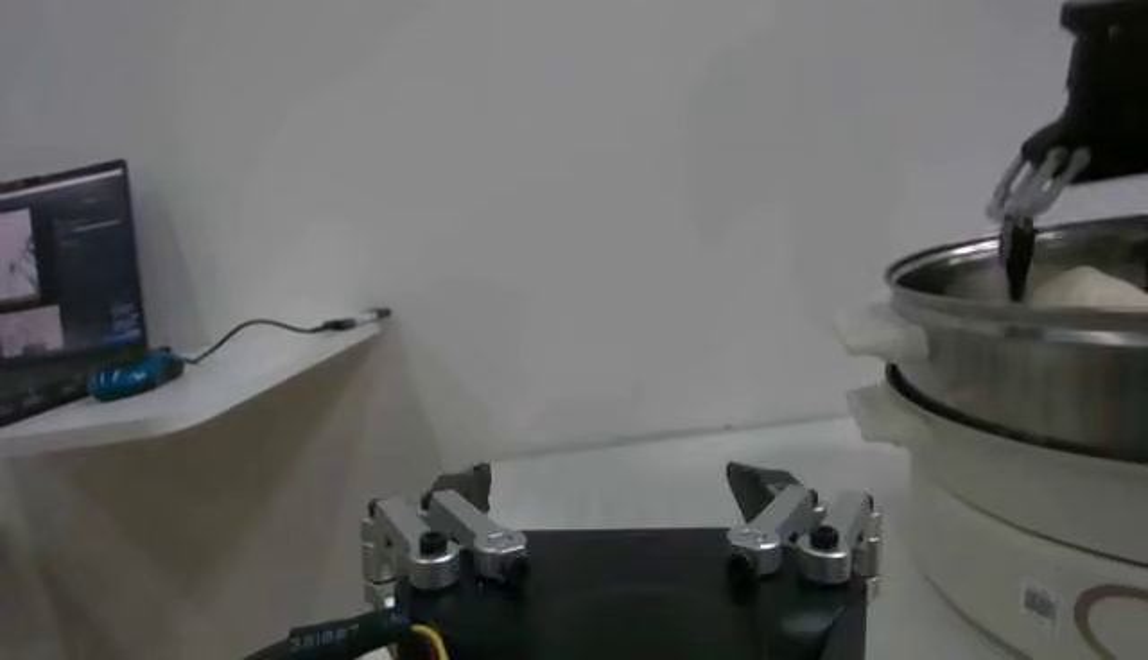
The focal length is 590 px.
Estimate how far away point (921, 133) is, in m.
0.63
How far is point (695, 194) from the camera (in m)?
0.67
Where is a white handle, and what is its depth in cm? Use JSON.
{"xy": [874, 332], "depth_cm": 36.9}
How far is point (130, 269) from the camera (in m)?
0.72
